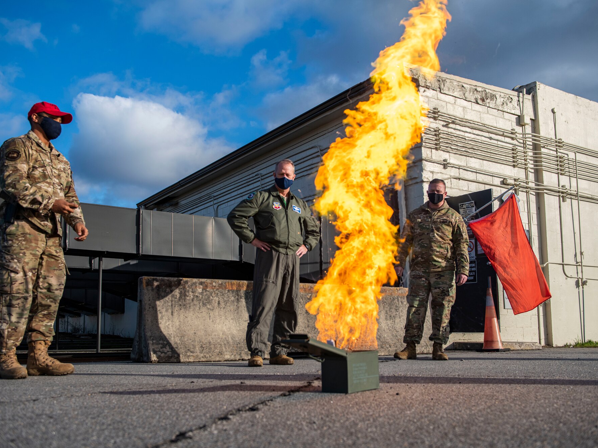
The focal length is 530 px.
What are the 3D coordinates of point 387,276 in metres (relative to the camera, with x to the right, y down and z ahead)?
(1.27, 0.76, 7.62)

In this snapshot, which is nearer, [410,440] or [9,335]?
[410,440]

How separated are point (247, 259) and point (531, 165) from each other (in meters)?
8.01

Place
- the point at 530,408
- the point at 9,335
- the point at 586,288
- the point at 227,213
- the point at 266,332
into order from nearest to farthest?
the point at 530,408
the point at 9,335
the point at 266,332
the point at 586,288
the point at 227,213

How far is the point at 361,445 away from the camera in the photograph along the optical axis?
6.58ft

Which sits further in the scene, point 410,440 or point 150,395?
point 150,395

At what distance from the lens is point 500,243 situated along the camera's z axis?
35.3 feet

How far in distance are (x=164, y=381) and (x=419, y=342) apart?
475 centimetres

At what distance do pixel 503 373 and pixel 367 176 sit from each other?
11.3ft

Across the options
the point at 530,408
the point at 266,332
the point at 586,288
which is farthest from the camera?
the point at 586,288

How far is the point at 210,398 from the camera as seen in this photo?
3.01 m

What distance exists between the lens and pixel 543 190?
13374 millimetres

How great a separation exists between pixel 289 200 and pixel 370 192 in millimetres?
1361

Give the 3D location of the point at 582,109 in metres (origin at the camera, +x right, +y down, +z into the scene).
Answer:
(7.85, -3.18, 14.70)

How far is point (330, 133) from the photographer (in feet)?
48.6

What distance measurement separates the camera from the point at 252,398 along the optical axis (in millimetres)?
3043

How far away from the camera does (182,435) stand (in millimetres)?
2131

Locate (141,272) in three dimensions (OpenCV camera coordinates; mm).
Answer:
(-4850, 1493, 16533)

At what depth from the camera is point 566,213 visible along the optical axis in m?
13.7

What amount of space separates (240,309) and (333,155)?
2.43m

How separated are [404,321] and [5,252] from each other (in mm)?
6100

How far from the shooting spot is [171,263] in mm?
16662

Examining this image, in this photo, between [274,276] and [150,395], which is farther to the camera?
[274,276]
